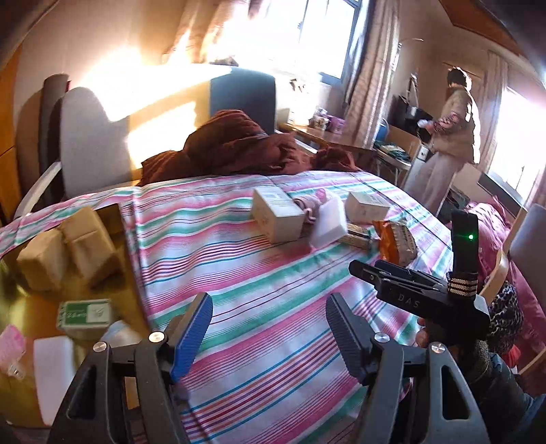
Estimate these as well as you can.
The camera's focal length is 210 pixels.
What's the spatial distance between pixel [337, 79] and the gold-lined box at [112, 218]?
1924 mm
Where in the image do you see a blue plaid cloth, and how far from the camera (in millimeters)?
No blue plaid cloth visible
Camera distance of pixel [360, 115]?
1435 mm
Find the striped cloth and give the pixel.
[259, 280]
